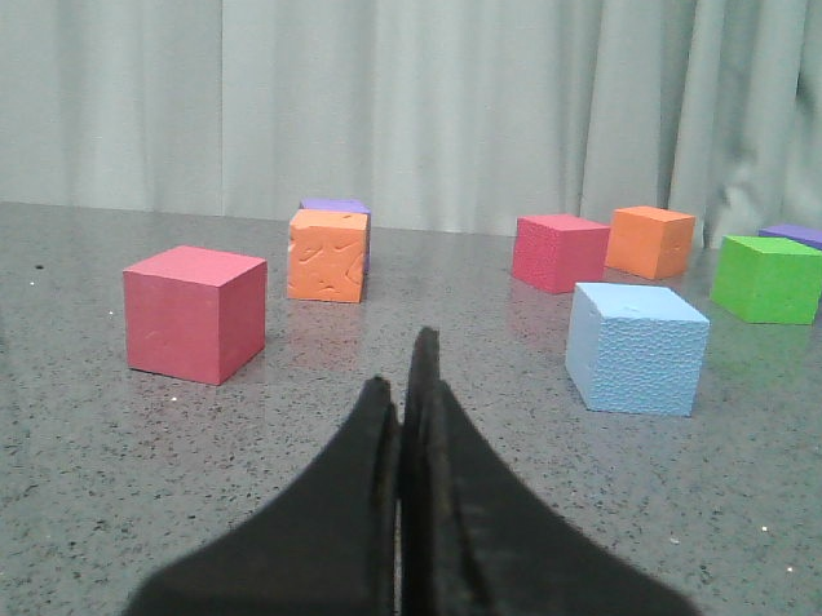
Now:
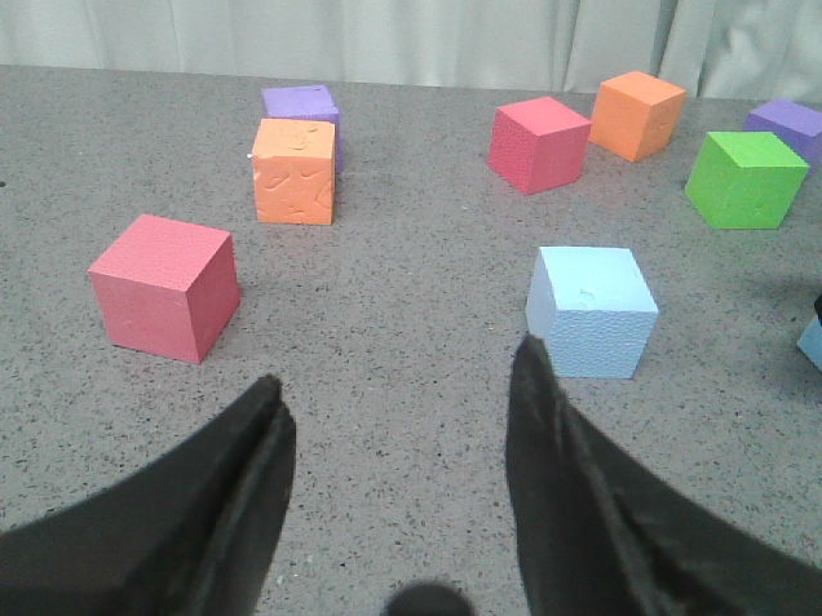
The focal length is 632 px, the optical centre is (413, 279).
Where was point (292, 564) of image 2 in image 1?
hidden
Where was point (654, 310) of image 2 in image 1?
[706, 321]
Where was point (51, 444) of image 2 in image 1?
[46, 436]
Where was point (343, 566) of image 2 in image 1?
hidden
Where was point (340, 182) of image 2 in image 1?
[368, 279]
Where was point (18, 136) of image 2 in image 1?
[63, 243]
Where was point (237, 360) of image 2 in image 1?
[259, 385]
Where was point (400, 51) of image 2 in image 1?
[423, 199]
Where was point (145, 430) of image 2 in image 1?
[153, 430]
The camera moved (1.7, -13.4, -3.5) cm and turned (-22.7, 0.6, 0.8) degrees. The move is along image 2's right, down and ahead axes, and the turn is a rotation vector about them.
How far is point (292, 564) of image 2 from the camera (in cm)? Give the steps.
In image 1: hidden, so can't triangulate
Estimated depth ≈ 30.1 cm
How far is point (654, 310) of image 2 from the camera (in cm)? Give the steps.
In image 1: (706, 321)
Lens distortion: small
Without the rotation = (706, 321) rotated by (22.7, -0.6, -0.8) degrees = (713, 59)
Disparity in y = 59 − 310 = -251 px
Pixels from centre = 59 − 279 = -220 px
Depth = (focal length × move down − pixels from centre × move ahead) / disparity = (632 × (-13.4) − (-220) × (-3.5)) / (-251) = (-8468.8 − 770) / (-251) = -9238.8 / (-251) = 36.8 cm
